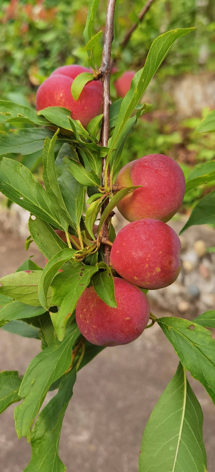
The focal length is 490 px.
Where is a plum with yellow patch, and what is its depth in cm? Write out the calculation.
Pixel: (113, 318)
Endpoints: (77, 325), (148, 305)
Size in the image = sqrt((148 - 77)**2 + (325 - 305)**2) = 74 px
Physical size ~ 5.1 cm
Distance = focal length * physical size / size in the image = 490 * 5.1 / 74 = 33.8 cm
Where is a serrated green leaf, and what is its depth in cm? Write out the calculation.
Pixel: (145, 79)
Endpoints: (106, 162), (173, 30)
Size in the image = sqrt((173 - 106)**2 + (162 - 30)**2) = 148 px
Physical size ~ 9.2 cm
Distance = focal length * physical size / size in the image = 490 * 9.2 / 148 = 30.5 cm
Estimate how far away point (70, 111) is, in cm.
36.9
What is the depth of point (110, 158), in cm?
35.8
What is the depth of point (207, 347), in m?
0.334
